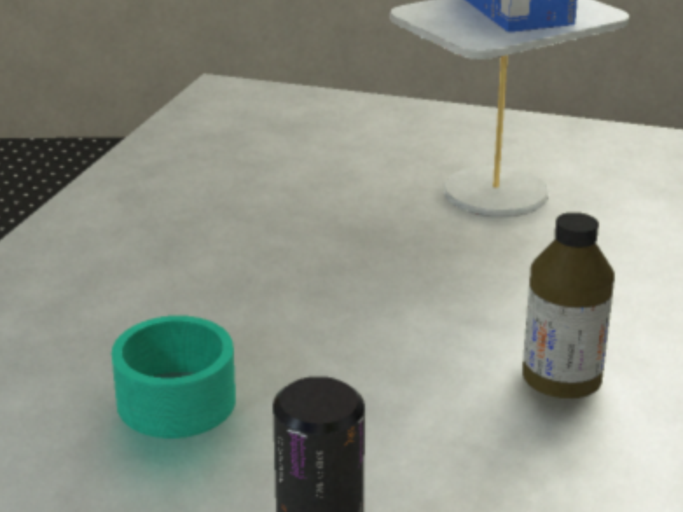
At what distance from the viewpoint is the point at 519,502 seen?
2.692 feet

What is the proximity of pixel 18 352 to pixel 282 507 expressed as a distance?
348mm

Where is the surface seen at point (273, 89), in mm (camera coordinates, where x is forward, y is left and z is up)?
(1466, 84, 206)

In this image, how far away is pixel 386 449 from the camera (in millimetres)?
865

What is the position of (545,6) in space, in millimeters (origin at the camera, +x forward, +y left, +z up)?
(1072, -181, 223)

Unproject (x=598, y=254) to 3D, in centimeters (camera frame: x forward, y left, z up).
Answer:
(88.3, -18.3, 0.2)

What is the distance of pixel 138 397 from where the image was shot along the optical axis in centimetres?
85.8

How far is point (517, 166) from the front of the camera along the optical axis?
127.2 centimetres

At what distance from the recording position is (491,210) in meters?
1.171

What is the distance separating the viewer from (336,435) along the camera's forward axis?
674 mm

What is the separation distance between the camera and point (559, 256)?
2.889 feet

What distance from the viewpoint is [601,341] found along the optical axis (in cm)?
90.7

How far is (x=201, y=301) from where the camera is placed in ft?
3.396
